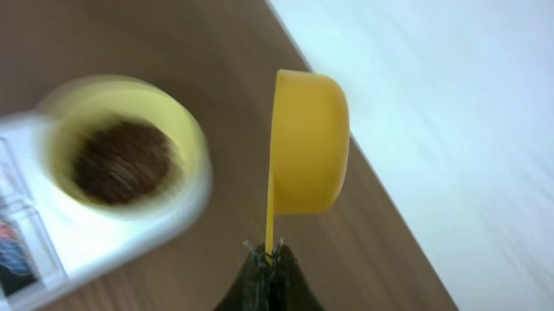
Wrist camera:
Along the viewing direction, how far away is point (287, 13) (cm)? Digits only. 49.6
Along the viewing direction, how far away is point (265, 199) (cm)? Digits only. 37.2
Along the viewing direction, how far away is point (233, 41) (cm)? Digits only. 45.2
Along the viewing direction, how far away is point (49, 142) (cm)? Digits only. 22.1
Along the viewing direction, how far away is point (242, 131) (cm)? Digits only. 39.6
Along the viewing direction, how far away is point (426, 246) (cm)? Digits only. 45.9
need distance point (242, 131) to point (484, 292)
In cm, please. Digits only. 43.0
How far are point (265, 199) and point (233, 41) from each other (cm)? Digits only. 26.2
